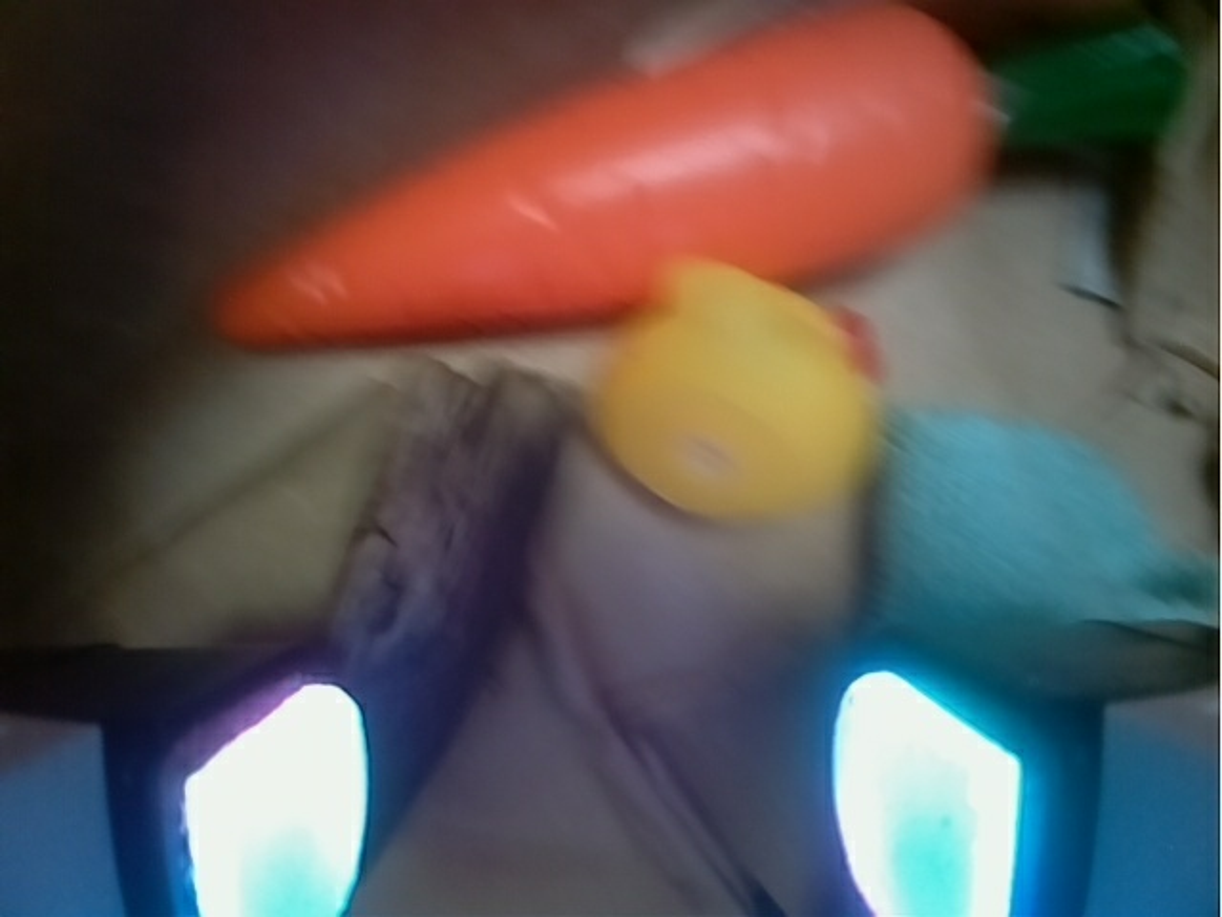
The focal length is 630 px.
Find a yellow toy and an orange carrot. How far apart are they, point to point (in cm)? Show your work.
Yellow toy: pixel (737, 392), depth ≈ 6.4 cm
Orange carrot: pixel (611, 174), depth ≈ 6.4 cm
Offset in the image plane ≈ 2.6 cm
Depth offset = 6.4 - 6.4 = 0.0 cm
Straight-line distance = √(offset in the image plane² + depth offset²) = √(2.6² + 0.0²) = 2.6 cm
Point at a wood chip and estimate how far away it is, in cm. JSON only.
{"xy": [430, 554], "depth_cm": 7.7}
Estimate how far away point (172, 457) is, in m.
0.08
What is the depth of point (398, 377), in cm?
7.9
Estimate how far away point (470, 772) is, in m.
0.08
